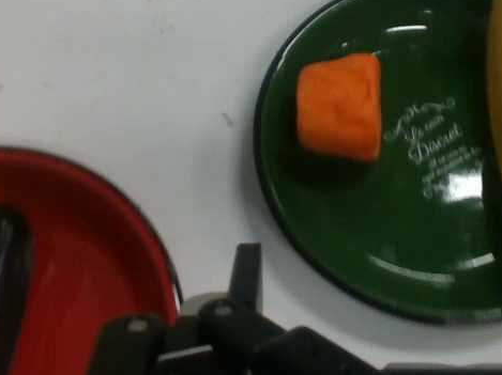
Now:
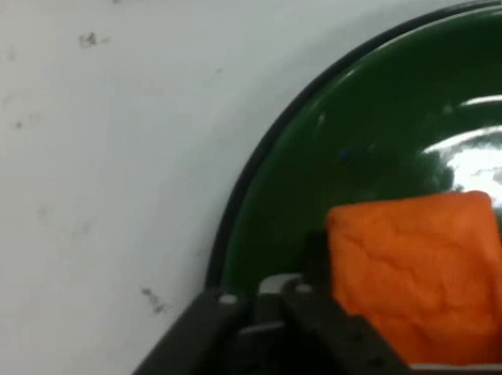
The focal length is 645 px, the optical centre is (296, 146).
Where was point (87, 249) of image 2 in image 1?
[194, 92]
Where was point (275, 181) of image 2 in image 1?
[295, 56]
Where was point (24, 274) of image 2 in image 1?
[161, 101]
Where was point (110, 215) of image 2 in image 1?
[207, 77]
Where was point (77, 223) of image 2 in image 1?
[190, 80]
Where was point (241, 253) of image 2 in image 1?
[275, 87]
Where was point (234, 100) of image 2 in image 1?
[277, 26]
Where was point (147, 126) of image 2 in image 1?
[229, 36]
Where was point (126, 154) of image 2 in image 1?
[217, 49]
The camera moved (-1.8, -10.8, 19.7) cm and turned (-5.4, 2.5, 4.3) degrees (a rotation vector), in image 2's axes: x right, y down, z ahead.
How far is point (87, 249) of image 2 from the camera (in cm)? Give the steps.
Same point in image 1: (194, 92)
Lens distortion: small
Without the rotation = (194, 92) rotated by (5.4, -2.5, -4.3) degrees = (157, 39)
Shift in y = 39 - 249 = -210 px
Pixels from centre = 39 - 146 = -107 px
Depth = (focal length * move down - pixels from centre * move ahead) / shift = (645 * (-10.8) - (-107) * 19.7) / (-210) = (-6966 - (-2107.9)) / (-210) = -4858.1 / (-210) = 23.1 cm
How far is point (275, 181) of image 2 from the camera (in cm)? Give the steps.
Same point in image 1: (295, 56)
Lens distortion: small
Without the rotation = (295, 56) rotated by (5.4, -2.5, -4.3) degrees = (257, -6)
Shift in y = -6 - 181 = -187 px
Pixels from centre = -6 - 146 = -152 px
Depth = (focal length * move down - pixels from centre * move ahead) / shift = (645 * (-10.8) - (-152) * 19.7) / (-187) = (-6966 - (-2994.4)) / (-187) = -3971.6 / (-187) = 21.2 cm
